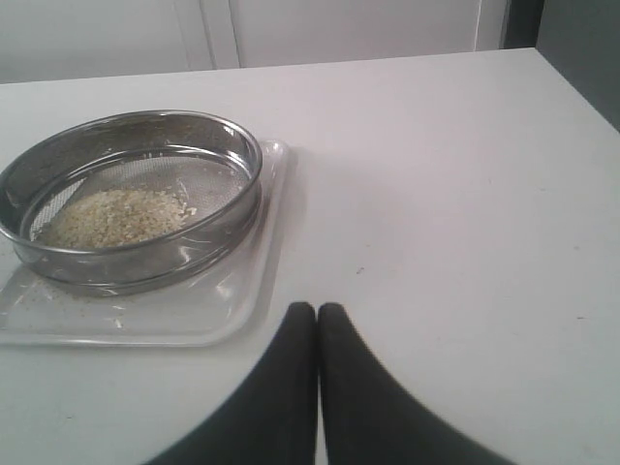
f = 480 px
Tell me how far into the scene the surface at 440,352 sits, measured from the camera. Around 289 millimetres
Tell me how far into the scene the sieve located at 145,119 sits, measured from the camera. Around 457 millimetres
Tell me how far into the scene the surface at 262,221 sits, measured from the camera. Around 398 millimetres
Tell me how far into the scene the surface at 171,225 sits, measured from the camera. Around 394 millimetres
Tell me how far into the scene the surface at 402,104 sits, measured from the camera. Around 553 millimetres
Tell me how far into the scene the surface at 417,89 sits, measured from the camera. Around 581 millimetres
